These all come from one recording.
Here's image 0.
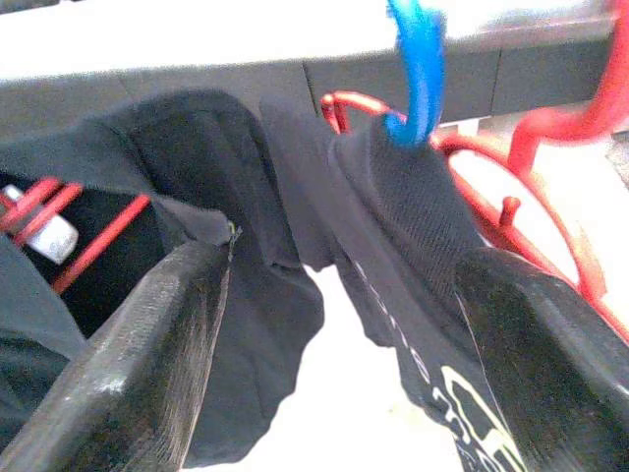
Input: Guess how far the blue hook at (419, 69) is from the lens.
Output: About 7.0 centimeters.
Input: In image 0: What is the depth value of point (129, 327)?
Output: About 6.1 centimeters.
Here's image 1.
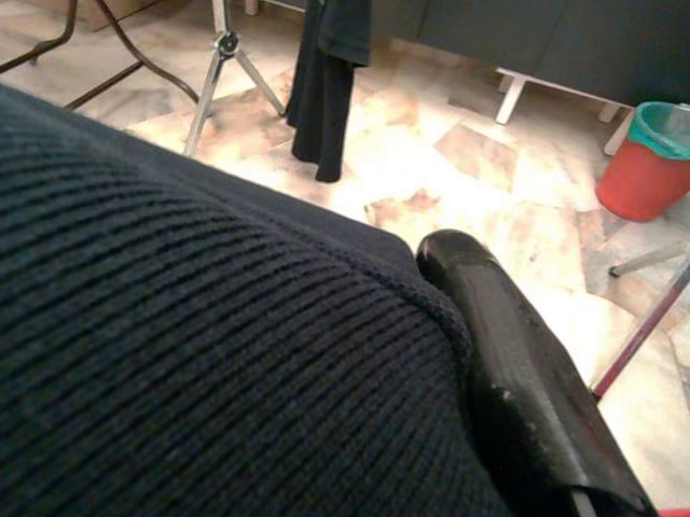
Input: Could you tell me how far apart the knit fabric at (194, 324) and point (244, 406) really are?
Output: About 1.4 centimeters.
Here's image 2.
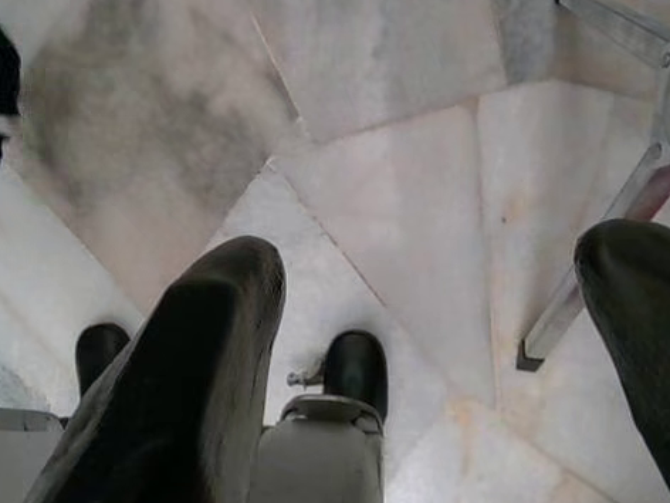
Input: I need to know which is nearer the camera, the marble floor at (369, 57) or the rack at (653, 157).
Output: The rack.
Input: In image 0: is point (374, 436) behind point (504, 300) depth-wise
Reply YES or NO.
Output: YES.
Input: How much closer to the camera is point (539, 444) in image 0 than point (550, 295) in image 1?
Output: 97.3 centimeters.
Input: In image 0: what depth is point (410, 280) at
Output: About 12.0 centimeters.
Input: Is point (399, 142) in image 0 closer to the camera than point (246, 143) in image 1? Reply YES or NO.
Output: YES.
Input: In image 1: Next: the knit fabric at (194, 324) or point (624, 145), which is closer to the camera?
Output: The knit fabric at (194, 324).
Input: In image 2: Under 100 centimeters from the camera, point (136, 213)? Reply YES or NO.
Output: YES.
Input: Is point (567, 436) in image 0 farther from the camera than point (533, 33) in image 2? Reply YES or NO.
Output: NO.
